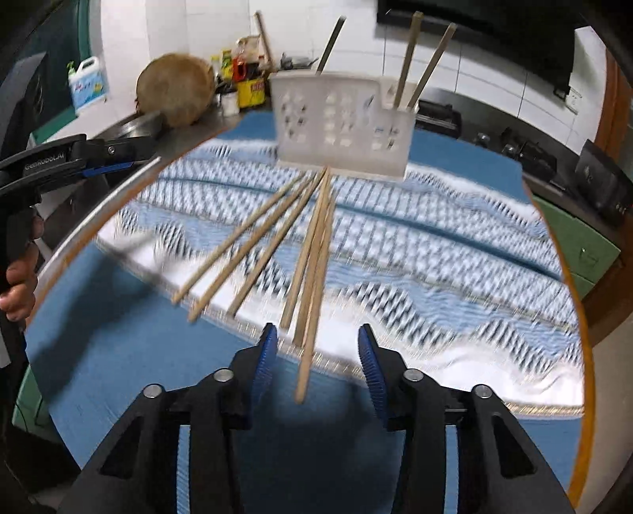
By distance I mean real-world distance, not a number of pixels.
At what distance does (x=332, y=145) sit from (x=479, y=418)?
0.33m

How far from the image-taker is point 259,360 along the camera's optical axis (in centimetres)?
8.6

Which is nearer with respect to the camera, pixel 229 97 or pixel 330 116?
pixel 330 116

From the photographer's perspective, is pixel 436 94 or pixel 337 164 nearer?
pixel 337 164

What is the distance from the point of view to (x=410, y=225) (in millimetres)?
254

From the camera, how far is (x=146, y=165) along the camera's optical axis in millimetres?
463

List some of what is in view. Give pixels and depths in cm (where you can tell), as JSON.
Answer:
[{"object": "tabletop", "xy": [560, 438]}, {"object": "white perforated utensil holder", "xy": [340, 123], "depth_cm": 26.8}, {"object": "plain blue mat", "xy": [131, 356], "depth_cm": 16.0}]

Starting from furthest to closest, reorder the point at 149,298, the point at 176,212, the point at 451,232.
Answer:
the point at 176,212 > the point at 451,232 > the point at 149,298

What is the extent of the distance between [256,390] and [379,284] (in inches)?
6.10

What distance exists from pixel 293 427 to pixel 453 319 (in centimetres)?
15.1

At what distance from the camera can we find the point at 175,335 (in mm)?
176

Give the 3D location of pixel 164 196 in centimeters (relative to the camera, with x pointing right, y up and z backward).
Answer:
(-23.6, 11.4, -31.6)

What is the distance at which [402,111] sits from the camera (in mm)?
236

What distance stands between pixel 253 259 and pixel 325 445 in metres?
0.17

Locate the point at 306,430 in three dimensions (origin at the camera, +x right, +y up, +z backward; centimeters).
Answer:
(-0.6, -10.5, -13.3)

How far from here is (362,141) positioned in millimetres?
280

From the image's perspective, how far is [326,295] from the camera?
20.0 cm

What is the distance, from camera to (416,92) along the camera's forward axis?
210 mm
